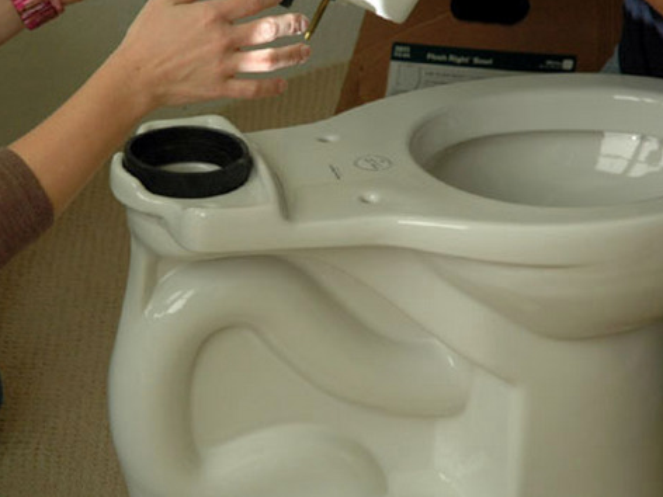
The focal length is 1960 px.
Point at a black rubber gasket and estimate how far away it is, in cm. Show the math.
Pixel: (188, 150)
Opposite edges: (124, 157), (252, 164)
Span in pixels = sqrt((252 - 124)^2 + (164 - 157)^2) = 128 px
Actual span ≈ 11.8 cm
Depth = focal length * actual span / span in pixels = 1960 * 11.8 / 128 = 180.7 cm
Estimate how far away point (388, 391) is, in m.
1.852
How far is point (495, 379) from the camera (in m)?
1.832
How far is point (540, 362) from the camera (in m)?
1.807
